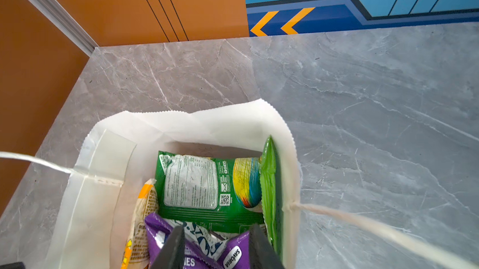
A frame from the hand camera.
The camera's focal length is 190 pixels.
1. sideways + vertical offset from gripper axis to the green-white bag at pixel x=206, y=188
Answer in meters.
Move the gripper 0.008 m left and 0.065 m down.
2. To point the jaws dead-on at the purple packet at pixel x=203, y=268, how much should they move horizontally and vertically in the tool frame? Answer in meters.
The in-plane displacement from the gripper axis to the purple packet at pixel x=203, y=268 amounts to 0.008 m left and 0.075 m down.
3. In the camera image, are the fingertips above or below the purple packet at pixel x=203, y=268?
In the camera image, the fingertips are above the purple packet at pixel x=203, y=268.
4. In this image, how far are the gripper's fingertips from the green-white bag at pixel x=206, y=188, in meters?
I'd put it at 0.118 m.
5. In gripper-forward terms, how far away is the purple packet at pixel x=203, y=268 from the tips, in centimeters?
Roughly 2.7 cm.
